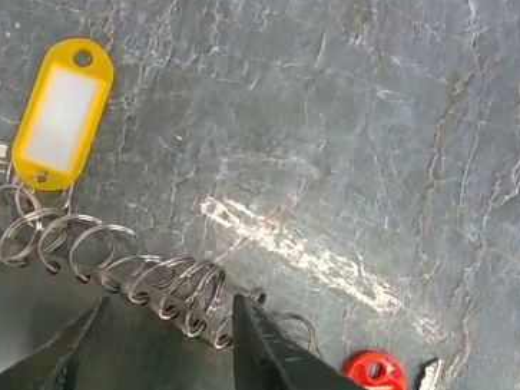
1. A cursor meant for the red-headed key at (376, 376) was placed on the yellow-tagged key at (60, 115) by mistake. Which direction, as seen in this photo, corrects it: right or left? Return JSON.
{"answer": "right"}
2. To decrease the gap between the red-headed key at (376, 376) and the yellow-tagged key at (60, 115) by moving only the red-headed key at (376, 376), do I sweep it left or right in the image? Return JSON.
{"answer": "left"}
